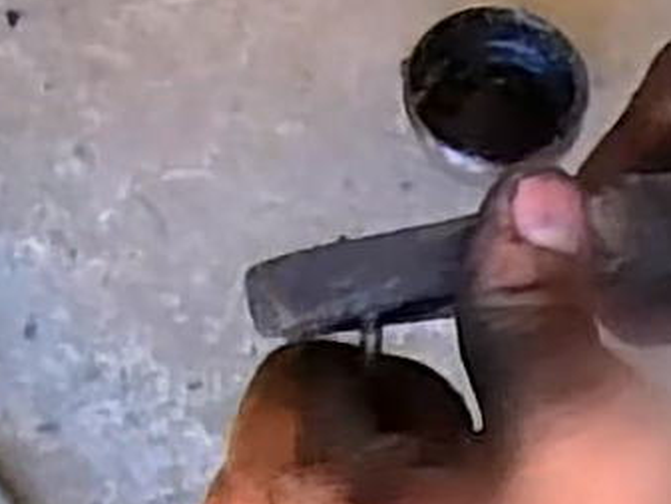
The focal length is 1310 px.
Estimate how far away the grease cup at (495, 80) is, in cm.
52.1
